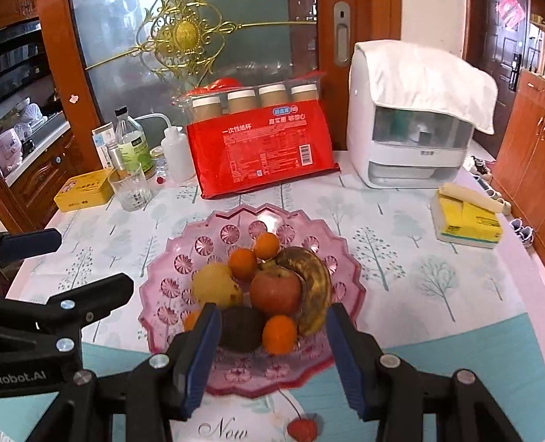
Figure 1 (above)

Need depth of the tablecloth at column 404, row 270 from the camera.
15.0 inches
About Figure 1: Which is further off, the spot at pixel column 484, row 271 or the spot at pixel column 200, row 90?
the spot at pixel column 200, row 90
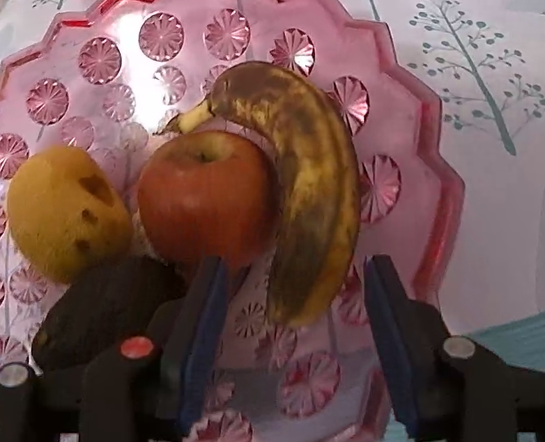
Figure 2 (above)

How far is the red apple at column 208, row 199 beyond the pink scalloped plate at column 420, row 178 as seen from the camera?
0.9 inches
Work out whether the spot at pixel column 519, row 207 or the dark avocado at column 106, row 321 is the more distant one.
the spot at pixel column 519, row 207
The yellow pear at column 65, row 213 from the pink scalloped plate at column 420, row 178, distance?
5.9 inches
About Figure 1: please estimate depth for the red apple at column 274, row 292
12.3 inches
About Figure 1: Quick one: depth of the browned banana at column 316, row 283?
12.2 inches
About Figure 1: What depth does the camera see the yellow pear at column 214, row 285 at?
12.2 inches
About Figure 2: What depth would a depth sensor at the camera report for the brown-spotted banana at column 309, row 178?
6.3 inches
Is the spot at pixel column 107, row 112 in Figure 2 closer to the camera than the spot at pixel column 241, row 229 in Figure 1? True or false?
true
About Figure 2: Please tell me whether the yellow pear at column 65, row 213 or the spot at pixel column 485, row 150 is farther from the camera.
the spot at pixel column 485, row 150
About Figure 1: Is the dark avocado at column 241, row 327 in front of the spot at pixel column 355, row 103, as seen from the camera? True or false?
true
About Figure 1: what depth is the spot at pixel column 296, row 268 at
13.5 inches
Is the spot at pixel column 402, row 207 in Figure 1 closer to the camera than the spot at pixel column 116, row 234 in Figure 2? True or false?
false
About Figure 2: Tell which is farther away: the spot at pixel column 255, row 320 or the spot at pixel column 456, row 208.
the spot at pixel column 255, row 320
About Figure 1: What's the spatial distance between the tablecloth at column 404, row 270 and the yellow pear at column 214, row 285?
11.2 inches
